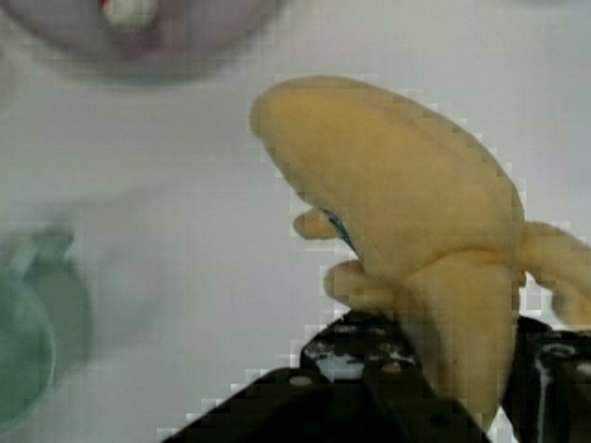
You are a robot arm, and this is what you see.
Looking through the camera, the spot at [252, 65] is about 40.9 cm away.
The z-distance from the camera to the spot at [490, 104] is 41.5 cm.
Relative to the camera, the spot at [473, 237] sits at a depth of 13.4 cm.
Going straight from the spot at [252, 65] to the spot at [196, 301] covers 17.6 cm.
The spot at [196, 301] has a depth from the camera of 41.8 cm.
